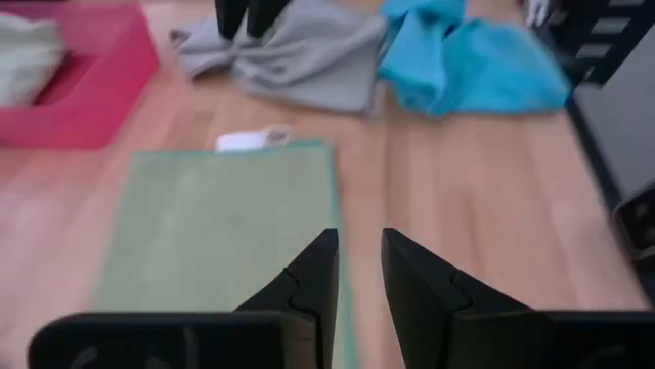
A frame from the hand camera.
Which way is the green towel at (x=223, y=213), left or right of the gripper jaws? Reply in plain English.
From the hand's current position, the green towel at (x=223, y=213) is to the left.

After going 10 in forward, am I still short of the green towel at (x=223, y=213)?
No

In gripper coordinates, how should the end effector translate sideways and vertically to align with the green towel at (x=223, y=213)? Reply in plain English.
To center the green towel at (x=223, y=213) on the tool axis, the gripper moves 4.2 in left and 2.6 in down.

